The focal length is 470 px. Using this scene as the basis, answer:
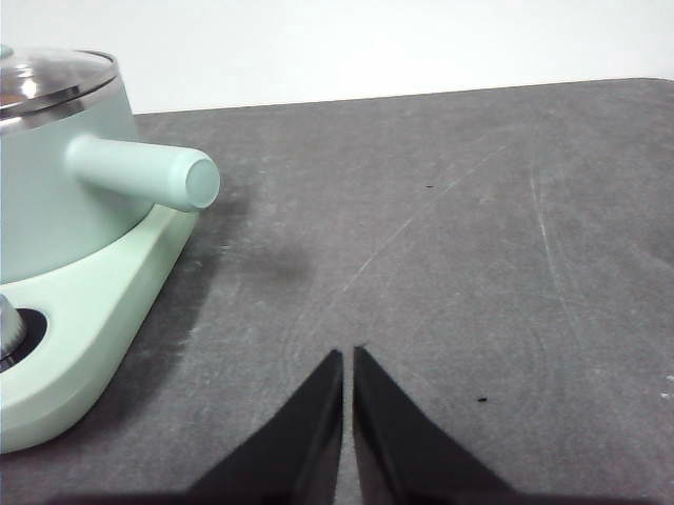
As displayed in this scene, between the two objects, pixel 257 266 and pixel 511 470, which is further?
pixel 257 266

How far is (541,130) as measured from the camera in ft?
1.78

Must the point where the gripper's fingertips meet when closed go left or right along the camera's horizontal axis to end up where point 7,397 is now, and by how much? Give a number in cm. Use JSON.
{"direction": "left", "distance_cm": 14.4}

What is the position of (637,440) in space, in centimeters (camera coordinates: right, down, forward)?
(13.7, 8.9, 22.3)

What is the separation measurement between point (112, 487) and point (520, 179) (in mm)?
399

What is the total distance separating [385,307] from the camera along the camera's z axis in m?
0.31

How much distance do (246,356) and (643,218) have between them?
0.32 m

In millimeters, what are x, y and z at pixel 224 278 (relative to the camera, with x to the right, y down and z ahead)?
(-89, 20, 351)

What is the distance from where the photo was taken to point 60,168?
0.26 metres

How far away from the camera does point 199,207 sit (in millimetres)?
238

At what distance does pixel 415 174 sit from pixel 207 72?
376 millimetres

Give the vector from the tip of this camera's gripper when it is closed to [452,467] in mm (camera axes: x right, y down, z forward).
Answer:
(15, 3, -52)

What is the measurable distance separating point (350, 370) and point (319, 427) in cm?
19.0

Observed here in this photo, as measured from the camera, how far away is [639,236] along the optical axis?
36.1 cm

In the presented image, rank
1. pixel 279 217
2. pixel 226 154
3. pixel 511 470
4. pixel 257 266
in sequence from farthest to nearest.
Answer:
pixel 226 154 > pixel 279 217 > pixel 257 266 > pixel 511 470

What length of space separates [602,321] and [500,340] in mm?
65

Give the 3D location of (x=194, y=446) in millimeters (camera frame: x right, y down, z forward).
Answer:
(-75, 97, 237)

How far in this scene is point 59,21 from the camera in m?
0.64

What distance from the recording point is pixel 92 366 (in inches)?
8.85

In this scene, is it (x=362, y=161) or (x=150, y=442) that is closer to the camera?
(x=150, y=442)

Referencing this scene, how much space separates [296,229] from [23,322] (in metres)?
0.21

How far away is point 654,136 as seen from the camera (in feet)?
1.68

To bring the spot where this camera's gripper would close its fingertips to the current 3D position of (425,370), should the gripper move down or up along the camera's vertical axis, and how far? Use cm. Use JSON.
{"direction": "down", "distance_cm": 3.8}

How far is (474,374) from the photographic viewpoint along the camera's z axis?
26.2cm

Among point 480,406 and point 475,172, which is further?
point 475,172

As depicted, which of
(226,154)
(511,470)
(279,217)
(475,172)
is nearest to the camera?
(511,470)

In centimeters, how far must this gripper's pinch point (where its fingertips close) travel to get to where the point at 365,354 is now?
0.8
